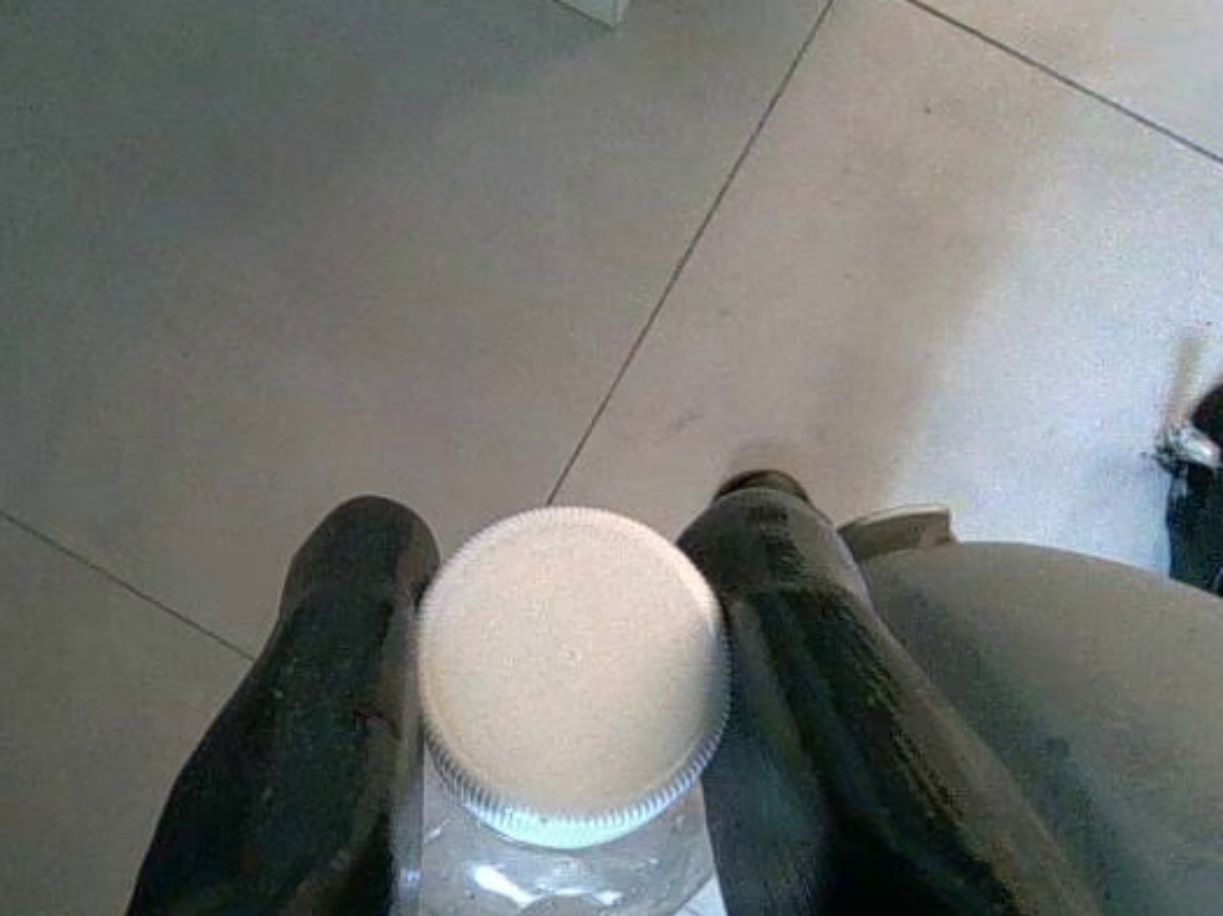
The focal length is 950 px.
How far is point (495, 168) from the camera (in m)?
0.599
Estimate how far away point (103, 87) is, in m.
0.630
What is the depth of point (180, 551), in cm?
68.3
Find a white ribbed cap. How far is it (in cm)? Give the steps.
Pixel: (569, 630)
Edge pixels: (573, 509), (573, 847)
Apparent size = 847 - 509 = 338 px
Actual size ~ 2.9 cm
Depth = focal length * actual size / apparent size = 950 * 2.9 / 338 = 8.2 cm
